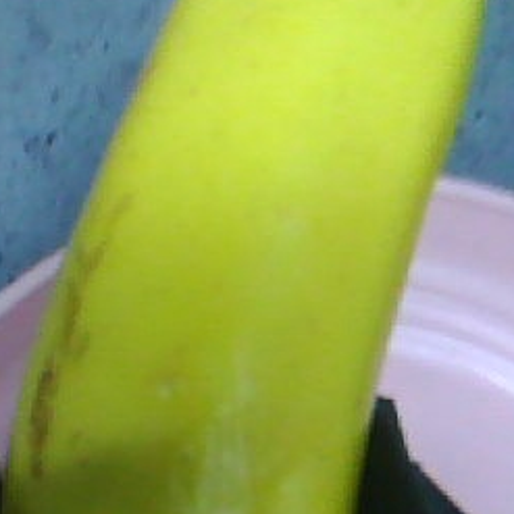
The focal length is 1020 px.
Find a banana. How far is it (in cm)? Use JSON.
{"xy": [196, 398], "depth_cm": 9.8}
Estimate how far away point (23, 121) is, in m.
0.22
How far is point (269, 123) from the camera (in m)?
0.11
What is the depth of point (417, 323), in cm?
19.9
